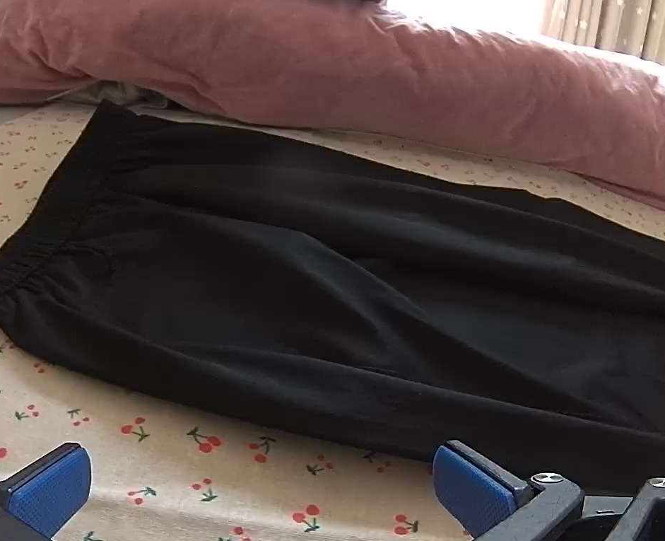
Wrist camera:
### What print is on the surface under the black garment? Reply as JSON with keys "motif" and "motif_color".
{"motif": "cherries", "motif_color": "red"}

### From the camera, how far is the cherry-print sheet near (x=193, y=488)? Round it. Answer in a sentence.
The depth of the cherry-print sheet near (x=193, y=488) is 21cm.

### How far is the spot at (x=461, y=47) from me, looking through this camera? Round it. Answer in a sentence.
Looking through the camera, the spot at (x=461, y=47) is about 61cm away.

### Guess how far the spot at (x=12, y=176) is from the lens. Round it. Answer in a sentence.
The spot at (x=12, y=176) appears at a camera distance of 45cm.

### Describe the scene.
A black garment with a gathered waistband lies spread out on a cream fabric printed with red cherries. Behind it is a bulky, rumpled pink fabric item, with a pale curtain and bright light at the top right. Two blue-padded gripper fingers reach in from the bottom edge.

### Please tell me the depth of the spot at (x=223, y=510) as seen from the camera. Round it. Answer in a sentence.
From the lens, the spot at (x=223, y=510) is about 20cm away.

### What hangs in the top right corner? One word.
Curtain

